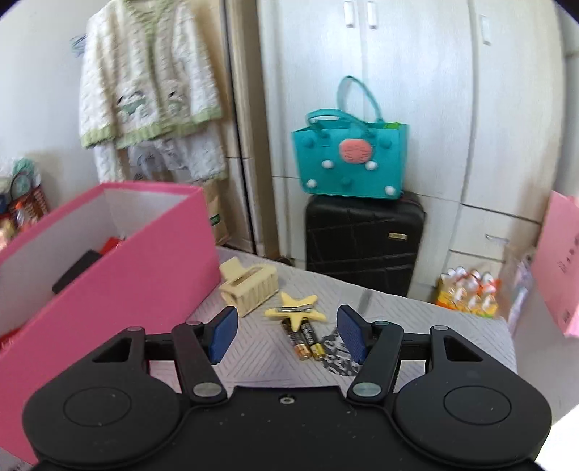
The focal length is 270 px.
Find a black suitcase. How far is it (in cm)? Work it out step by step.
Pixel: (364, 242)
Edge pixels: (305, 221), (419, 247)
Span in pixels = sqrt((419 - 305)**2 + (247 - 221)**2) = 117 px
Physical span ~ 34.5 cm
Depth = focal length * physical span / span in pixels = 270 * 34.5 / 117 = 79.6 cm
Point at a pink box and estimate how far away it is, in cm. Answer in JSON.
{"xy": [153, 280], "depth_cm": 20.4}
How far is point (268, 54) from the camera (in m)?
0.76
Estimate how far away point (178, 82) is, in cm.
85.6
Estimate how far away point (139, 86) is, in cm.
72.3
